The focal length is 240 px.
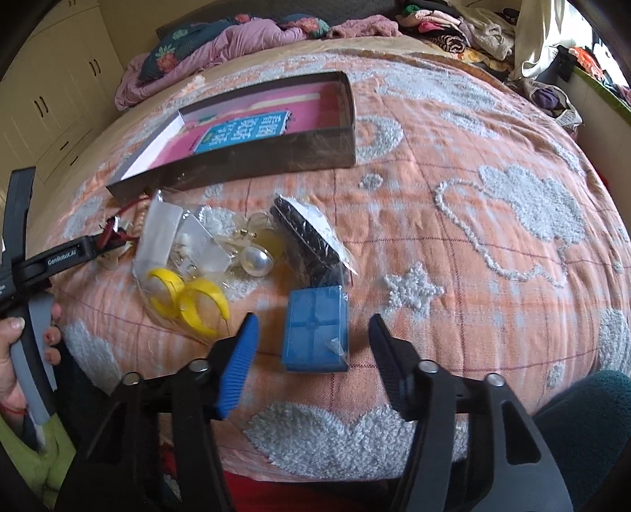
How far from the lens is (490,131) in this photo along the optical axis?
0.21m

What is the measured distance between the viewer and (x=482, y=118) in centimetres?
22.7

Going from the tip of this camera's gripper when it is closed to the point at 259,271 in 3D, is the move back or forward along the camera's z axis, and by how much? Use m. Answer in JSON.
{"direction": "forward", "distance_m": 0.027}

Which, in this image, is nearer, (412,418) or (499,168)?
(412,418)

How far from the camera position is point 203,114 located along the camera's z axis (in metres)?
0.35

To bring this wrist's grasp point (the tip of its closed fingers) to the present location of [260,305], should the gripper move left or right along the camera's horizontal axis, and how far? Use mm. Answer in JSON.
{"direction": "left", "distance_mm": 35}

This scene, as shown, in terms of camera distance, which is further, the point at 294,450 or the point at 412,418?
the point at 294,450

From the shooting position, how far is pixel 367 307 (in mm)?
134

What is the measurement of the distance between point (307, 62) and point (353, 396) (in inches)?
29.00

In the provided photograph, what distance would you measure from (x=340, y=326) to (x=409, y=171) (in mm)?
143

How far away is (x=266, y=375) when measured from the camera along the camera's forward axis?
12.6cm

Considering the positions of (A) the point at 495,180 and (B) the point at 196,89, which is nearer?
(A) the point at 495,180

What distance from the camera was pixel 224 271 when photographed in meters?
0.15

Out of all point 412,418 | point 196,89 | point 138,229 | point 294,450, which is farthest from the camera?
point 196,89

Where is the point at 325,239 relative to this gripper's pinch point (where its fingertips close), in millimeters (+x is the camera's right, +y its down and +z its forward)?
(6, -47, 7)

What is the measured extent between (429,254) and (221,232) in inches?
6.24

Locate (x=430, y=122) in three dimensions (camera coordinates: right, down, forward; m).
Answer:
(0.134, -0.156, 0.222)

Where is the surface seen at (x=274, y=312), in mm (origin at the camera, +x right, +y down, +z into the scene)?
(-24, 33, 145)

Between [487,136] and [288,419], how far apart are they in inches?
13.13

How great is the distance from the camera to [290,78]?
0.30 m

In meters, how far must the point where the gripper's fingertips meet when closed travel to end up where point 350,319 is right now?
0.02

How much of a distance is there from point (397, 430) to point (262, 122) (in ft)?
1.11

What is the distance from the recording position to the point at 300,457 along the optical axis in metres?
0.12

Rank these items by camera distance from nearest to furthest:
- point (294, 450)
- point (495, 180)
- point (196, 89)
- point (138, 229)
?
point (294, 450), point (495, 180), point (138, 229), point (196, 89)

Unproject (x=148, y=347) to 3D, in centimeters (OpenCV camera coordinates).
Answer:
(-12.6, 6.8, 14.5)

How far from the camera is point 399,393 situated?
0.222 feet

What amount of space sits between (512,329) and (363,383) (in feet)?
0.33
